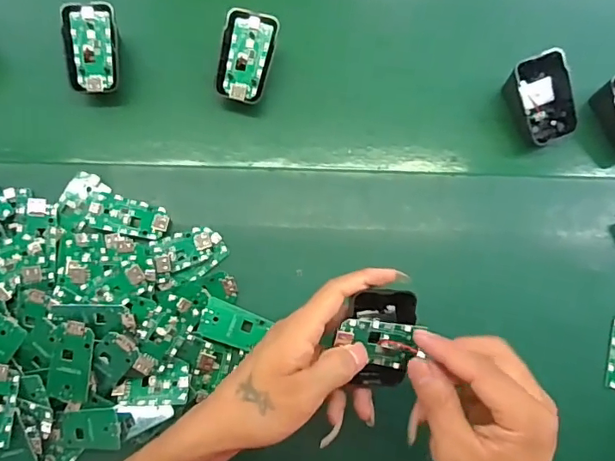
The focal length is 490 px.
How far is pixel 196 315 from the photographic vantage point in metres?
0.38

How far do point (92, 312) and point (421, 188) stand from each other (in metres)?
0.28

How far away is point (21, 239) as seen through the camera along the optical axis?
0.39 metres

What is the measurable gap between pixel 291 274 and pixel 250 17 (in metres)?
0.21

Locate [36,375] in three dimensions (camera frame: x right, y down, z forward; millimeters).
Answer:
(-210, 113, 365)

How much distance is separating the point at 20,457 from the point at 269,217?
0.910 feet

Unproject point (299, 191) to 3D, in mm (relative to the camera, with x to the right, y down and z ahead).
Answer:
(-7, -31, 419)

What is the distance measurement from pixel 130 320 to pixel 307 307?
0.478 ft

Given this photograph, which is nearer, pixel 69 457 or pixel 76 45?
pixel 69 457

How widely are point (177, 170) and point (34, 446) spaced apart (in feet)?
0.82

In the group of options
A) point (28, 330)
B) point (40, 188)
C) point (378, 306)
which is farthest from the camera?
point (40, 188)

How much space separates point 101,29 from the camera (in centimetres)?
42.4

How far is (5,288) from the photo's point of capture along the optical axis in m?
0.38

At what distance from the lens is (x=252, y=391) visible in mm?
289

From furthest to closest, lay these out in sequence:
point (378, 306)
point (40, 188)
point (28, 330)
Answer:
point (40, 188), point (28, 330), point (378, 306)

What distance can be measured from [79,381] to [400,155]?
0.32m

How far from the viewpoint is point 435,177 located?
42.9cm

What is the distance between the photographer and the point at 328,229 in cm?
41.4

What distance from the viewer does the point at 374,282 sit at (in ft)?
1.05

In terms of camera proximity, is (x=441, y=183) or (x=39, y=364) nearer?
(x=39, y=364)

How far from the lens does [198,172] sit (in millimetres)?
426

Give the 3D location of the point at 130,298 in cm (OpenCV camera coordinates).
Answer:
(-13.8, 5.4, 37.5)
